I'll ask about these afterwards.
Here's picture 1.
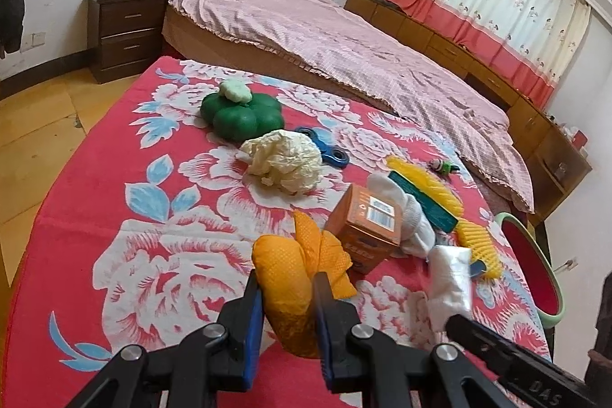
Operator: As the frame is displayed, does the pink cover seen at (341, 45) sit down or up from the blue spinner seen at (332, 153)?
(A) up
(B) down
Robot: A
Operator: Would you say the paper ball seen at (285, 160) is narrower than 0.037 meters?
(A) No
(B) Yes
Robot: A
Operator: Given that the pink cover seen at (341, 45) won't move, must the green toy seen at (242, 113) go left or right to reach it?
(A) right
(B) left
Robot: A
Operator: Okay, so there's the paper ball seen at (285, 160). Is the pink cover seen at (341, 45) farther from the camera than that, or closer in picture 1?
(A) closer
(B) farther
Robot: B
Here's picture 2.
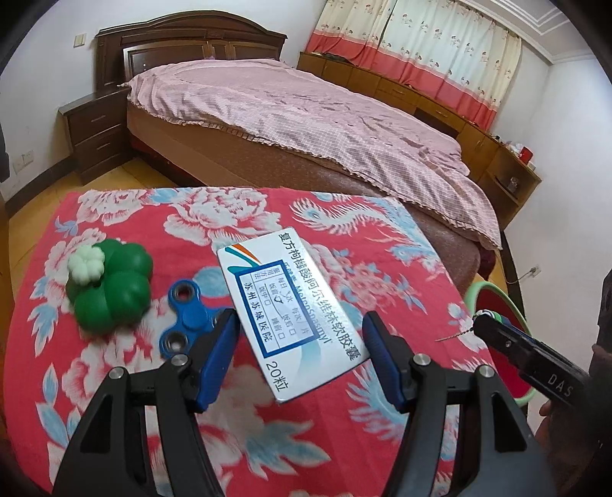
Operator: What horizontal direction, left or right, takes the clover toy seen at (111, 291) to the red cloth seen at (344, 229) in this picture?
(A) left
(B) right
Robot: B
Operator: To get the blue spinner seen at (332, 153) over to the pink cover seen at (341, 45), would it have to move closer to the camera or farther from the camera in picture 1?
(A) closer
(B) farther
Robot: B
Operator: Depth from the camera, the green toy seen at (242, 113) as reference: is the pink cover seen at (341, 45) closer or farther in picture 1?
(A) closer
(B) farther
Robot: B
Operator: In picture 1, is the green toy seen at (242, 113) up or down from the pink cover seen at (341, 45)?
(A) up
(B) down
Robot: B
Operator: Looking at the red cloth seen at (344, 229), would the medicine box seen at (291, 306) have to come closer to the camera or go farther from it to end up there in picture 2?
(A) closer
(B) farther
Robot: B
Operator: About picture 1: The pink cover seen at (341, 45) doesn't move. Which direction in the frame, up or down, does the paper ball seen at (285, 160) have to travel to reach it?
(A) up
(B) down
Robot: A
